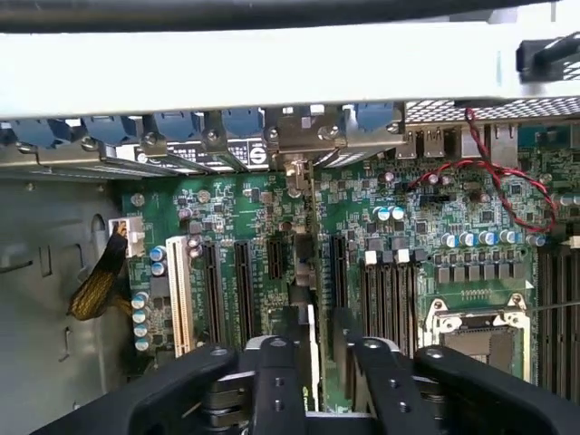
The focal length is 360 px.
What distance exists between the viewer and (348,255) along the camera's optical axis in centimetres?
23.6

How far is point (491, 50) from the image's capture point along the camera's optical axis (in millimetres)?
81

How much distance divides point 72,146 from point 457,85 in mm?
115

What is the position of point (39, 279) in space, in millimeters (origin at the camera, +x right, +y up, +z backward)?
(-111, -26, -157)

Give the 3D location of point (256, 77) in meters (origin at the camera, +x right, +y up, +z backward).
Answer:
(-0.007, 0.032, -0.078)

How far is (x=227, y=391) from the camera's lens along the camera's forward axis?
98 mm

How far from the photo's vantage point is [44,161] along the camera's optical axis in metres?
0.116

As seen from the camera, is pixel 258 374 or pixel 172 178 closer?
pixel 258 374

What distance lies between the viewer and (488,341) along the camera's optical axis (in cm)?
24.3

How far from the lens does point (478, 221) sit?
0.782 feet

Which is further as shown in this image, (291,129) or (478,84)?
(291,129)

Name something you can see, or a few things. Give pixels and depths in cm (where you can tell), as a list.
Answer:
- gpu [306,264]
- green motherboard [227,217]: 23.1 cm

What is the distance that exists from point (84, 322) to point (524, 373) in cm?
28.6

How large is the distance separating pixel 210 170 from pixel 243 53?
0.139 metres

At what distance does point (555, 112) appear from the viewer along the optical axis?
193 millimetres

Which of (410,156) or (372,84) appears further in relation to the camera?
(410,156)

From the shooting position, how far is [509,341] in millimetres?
244
